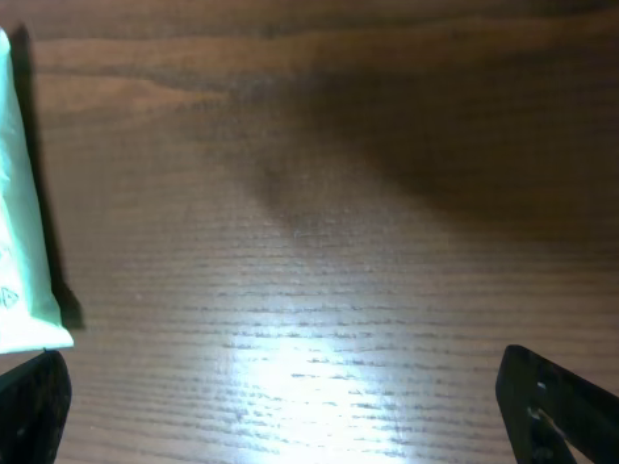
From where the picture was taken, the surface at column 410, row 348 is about 6.2 inches away.
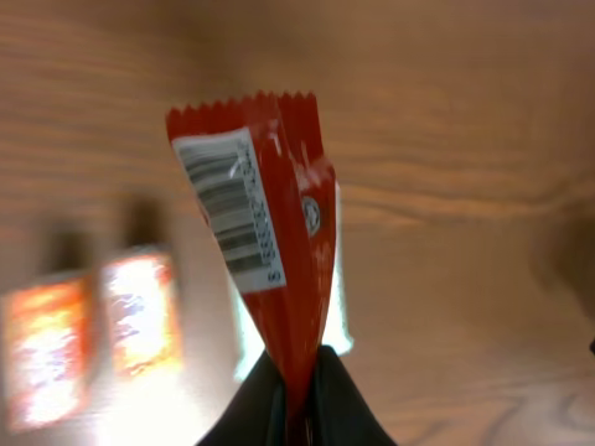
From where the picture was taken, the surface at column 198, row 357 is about 11.4 inches away.
